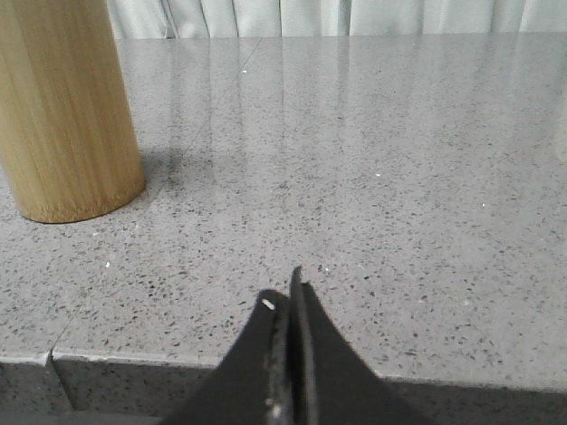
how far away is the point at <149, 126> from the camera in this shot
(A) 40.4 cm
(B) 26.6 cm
(A) 40.4 cm
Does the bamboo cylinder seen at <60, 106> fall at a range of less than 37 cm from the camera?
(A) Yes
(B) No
(A) Yes
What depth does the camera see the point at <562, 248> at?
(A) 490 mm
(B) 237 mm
(B) 237 mm
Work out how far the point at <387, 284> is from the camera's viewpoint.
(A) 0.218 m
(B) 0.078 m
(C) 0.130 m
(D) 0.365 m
(A) 0.218 m
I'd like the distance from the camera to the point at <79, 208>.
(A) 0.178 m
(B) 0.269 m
(B) 0.269 m
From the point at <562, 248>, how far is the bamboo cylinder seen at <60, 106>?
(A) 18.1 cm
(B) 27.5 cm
(B) 27.5 cm
